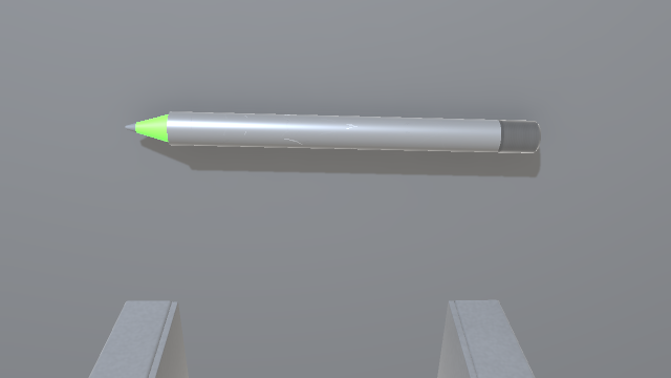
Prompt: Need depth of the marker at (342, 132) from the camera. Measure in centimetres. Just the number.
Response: 21.0

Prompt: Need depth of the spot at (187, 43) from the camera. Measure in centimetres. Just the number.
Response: 20.4

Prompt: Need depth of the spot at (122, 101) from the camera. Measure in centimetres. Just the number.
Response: 21.3

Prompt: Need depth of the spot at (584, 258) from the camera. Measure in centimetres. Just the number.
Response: 25.2

